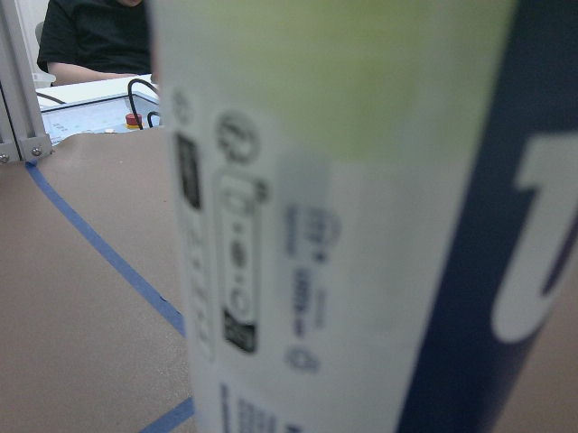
Operator: What's the range from the camera to the spot at pixel x=26, y=84?
a: 43.3 cm b: 62.0 cm c: 30.2 cm d: 21.1 cm
Robot: a
Operator: please estimate depth for the spot at pixel x=180, y=192
a: 9.0 cm b: 18.8 cm c: 13.0 cm
Robot: a
Operator: For this photo, is the spot at pixel x=387, y=74 or the spot at pixel x=40, y=127 closer to the camera?
a: the spot at pixel x=40, y=127 b: the spot at pixel x=387, y=74
Robot: b
Operator: Camera distance of the spot at pixel x=281, y=31?
a: 15.3 cm b: 8.5 cm
Robot: b
